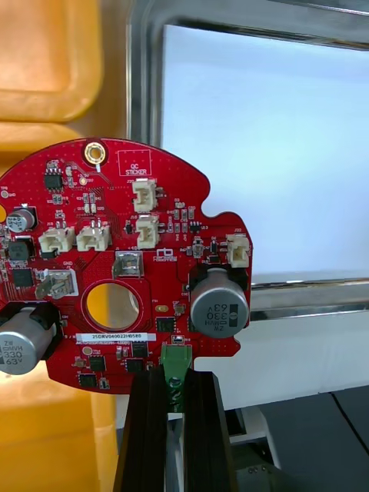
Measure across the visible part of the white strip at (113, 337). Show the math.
Real size ≈ 3.1 cm
Opposite edges: (76, 338), (155, 337)
Size in the image = √((155 − 76)² + (338 − 337)²) = 79 px
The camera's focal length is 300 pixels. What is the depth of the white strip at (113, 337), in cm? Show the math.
Depth = focal length × real size ÷ size in the image = 300 × 3.1 ÷ 79 = 11.8 cm
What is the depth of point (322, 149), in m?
0.271
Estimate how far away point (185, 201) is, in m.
0.102
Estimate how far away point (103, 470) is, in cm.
27.0
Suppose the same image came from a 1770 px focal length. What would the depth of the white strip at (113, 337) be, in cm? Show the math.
Depth = focal length × real size ÷ size in the image = 1770 × 3.1 ÷ 79 = 69.5 cm
